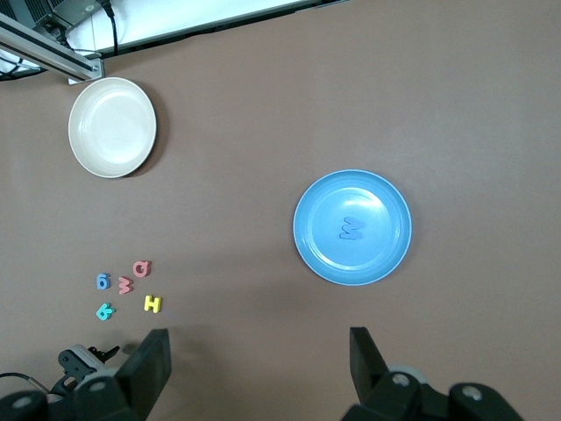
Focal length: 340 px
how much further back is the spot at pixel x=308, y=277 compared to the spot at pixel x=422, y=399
20.3 inches.
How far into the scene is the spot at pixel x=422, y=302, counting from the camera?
22.7 inches.
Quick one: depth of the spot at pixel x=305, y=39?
23.8 inches.
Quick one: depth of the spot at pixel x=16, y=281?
29.9 inches.
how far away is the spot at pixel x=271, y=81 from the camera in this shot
24.4 inches.
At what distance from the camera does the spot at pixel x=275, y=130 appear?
24.5 inches.
